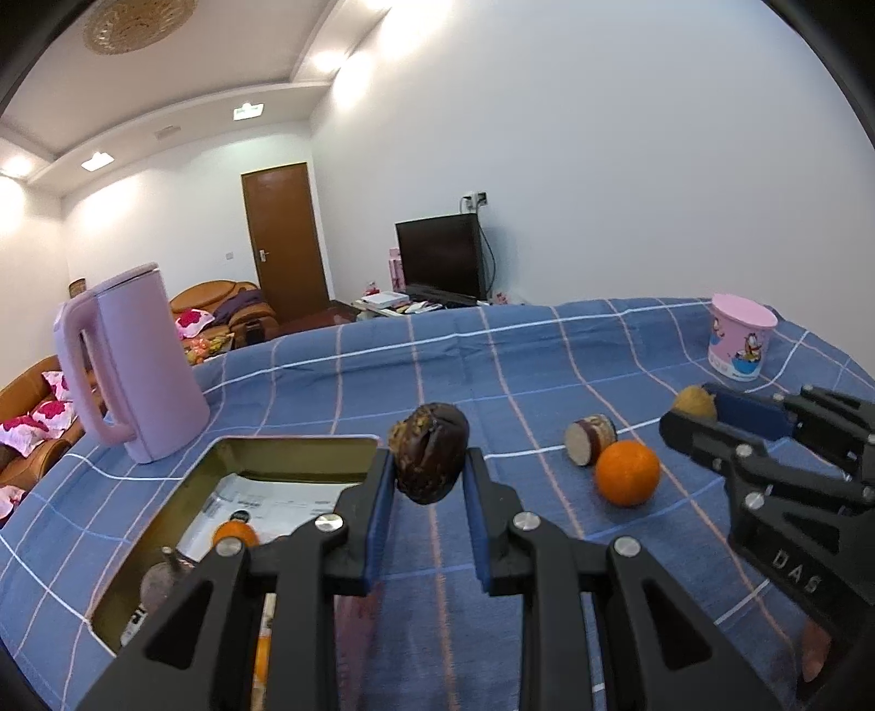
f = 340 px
Prompt: In a mirror-image copy of the picture, is the pink kettle farther right than the dark brown wrinkled fruit @ (430, 443)?
Response: yes

Prompt: Which side of the pink kettle needs a block so the dark brown wrinkled fruit @ (430, 443) can't slide sideways into it, left or right, from the camera's view?
Response: right

Prompt: Assuming the pink kettle and the dark brown wrinkled fruit @ (430, 443) were identical in real size, which would cover more pixels, the pink kettle or the dark brown wrinkled fruit @ (430, 443)?
Response: the dark brown wrinkled fruit

